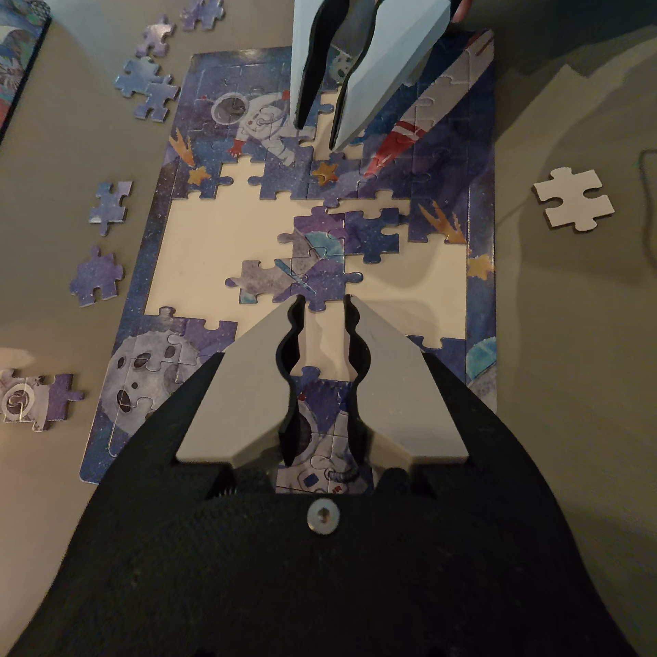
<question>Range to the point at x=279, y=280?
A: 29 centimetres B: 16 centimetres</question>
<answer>B</answer>
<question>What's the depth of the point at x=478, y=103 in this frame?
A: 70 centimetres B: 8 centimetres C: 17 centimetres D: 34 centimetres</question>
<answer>C</answer>
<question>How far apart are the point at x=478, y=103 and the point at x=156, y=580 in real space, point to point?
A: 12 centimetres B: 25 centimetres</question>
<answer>B</answer>
